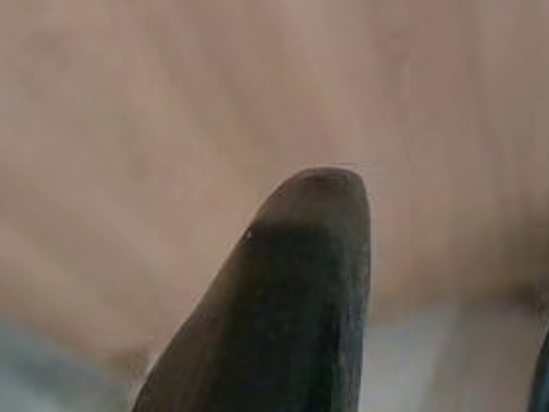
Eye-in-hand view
Looking through the camera, the spot at (261, 152) is about 41.9 cm away.
Between the spot at (248, 36) and the spot at (508, 173), the one lying at greater depth is the spot at (508, 173).
The camera depth at the spot at (499, 124) is 40.5 cm.
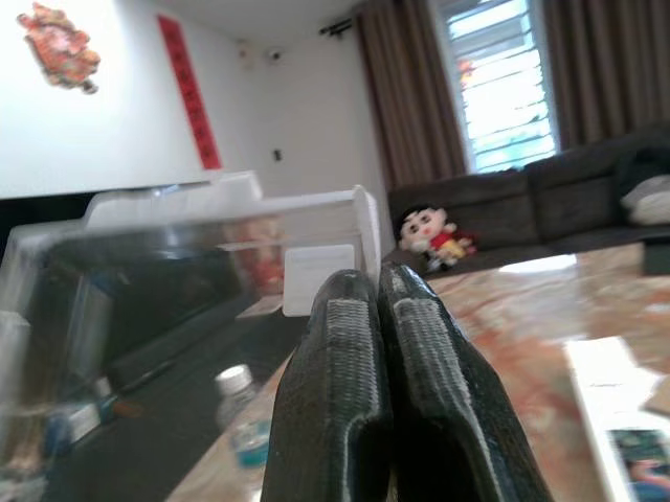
Looking through the camera, the spot at (313, 338) is about 6.4 cm away.
Between the spot at (93, 291) and the spot at (367, 246), the one lying at greater depth is the spot at (93, 291).
The camera depth at the spot at (607, 297) is 67.5 cm.
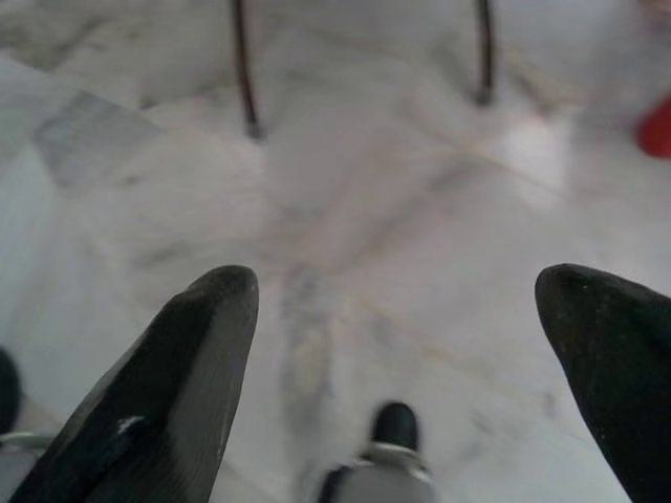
Looking through the camera, the spot at (179, 363) is about 6.1 cm away.
Between the spot at (302, 432) and the spot at (142, 259), the one lying at greater depth is the spot at (142, 259).
The camera depth at the spot at (448, 407) is 61.7 cm.
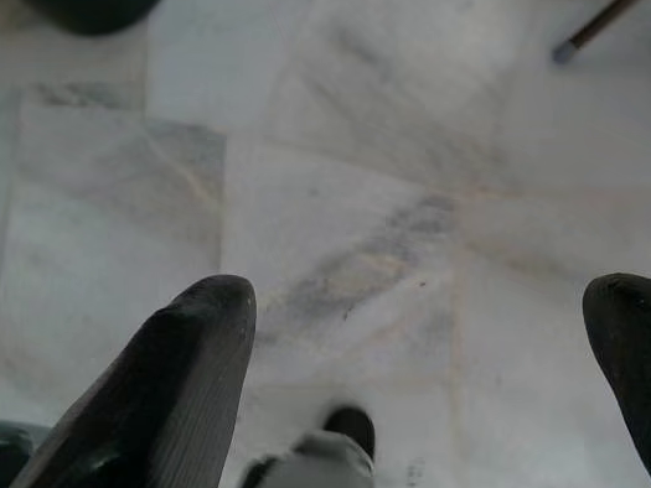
Looking through the camera, the spot at (259, 188) is about 71.2 cm away.
Between the spot at (108, 63) and the spot at (306, 377), the one lying at greater depth is the spot at (108, 63).
The camera depth at the spot at (197, 188) is 72.5 cm.
